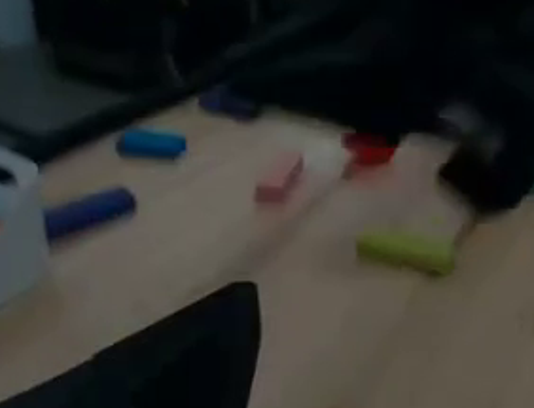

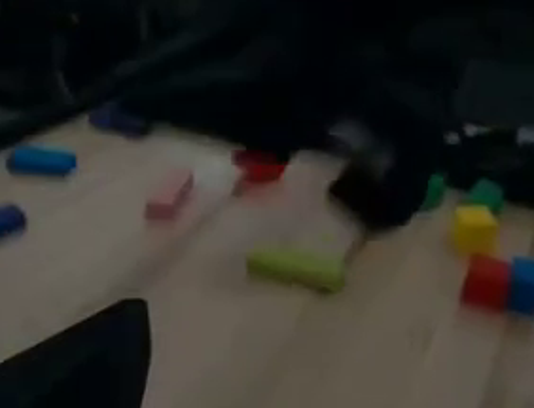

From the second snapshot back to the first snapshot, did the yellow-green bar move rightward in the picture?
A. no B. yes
B.
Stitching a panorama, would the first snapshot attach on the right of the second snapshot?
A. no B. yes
A.
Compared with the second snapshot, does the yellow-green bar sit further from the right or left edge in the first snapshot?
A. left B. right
A.
